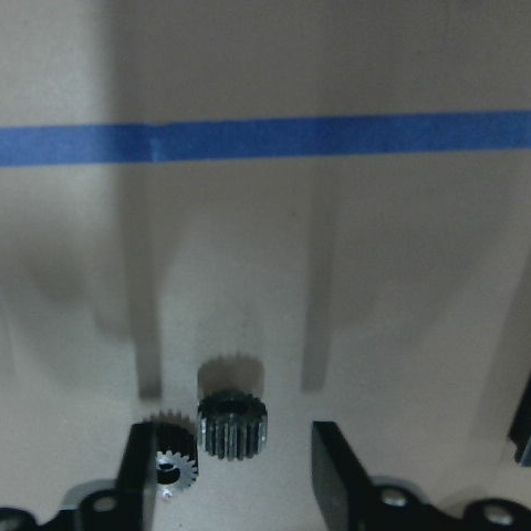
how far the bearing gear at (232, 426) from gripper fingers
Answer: 12mm
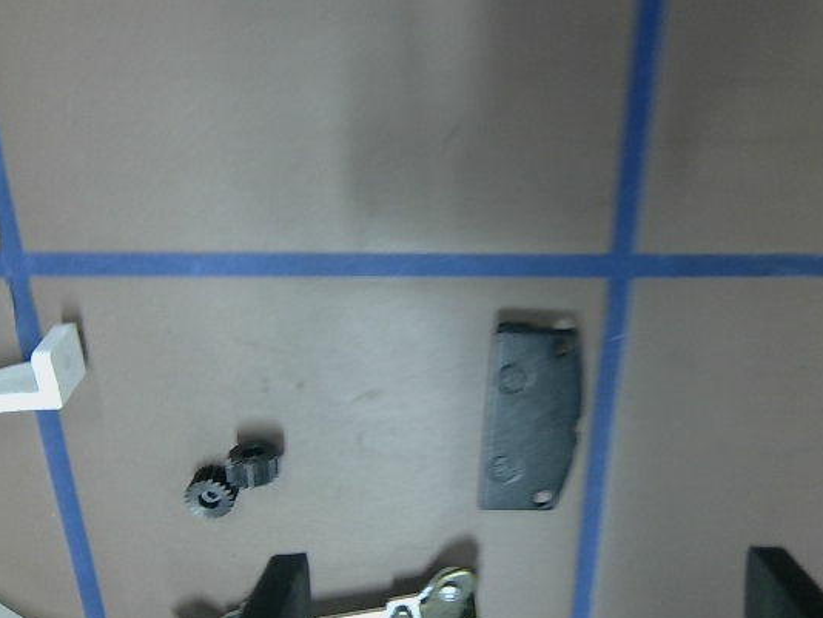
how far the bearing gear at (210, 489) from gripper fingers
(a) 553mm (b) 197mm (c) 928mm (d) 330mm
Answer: b
